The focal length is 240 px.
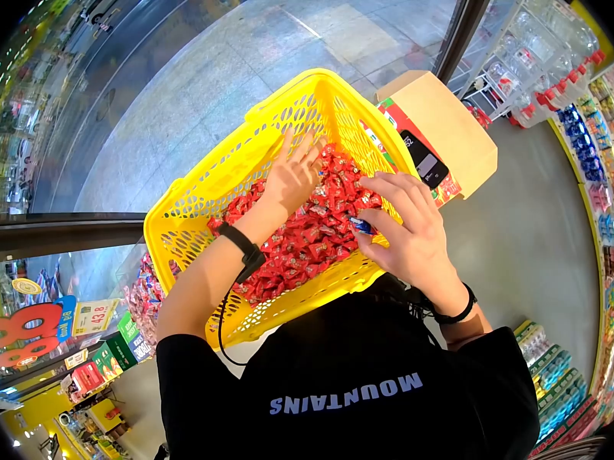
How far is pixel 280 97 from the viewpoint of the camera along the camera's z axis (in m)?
0.315

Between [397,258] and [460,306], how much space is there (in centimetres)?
15.6

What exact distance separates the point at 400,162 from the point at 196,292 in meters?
0.320

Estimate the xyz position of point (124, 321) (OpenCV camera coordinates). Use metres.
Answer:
(-0.943, 0.457, 0.870)

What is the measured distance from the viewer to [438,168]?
0.484m

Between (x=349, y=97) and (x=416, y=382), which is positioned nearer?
(x=416, y=382)

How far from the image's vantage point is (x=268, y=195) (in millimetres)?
382

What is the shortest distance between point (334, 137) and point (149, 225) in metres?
0.451

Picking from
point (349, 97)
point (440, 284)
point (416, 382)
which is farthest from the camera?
point (349, 97)

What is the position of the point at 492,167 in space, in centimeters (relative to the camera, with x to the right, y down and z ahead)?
(63.5, -22.1, 60.1)

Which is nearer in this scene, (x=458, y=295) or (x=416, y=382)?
(x=416, y=382)

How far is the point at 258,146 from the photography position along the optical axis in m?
0.406

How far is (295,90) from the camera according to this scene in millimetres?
316

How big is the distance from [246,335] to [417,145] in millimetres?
545

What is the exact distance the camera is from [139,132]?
2021 mm

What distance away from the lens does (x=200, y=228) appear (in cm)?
53.7

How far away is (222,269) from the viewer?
12.63 inches

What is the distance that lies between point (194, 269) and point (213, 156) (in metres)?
0.190

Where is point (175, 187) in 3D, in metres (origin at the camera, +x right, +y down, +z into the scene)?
(-0.240, -0.079, 0.379)

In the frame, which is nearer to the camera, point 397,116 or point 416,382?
point 416,382

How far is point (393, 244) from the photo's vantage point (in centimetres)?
23.0

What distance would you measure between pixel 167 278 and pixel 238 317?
0.582 feet

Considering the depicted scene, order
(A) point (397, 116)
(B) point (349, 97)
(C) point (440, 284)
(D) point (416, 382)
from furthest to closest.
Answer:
(A) point (397, 116), (B) point (349, 97), (C) point (440, 284), (D) point (416, 382)
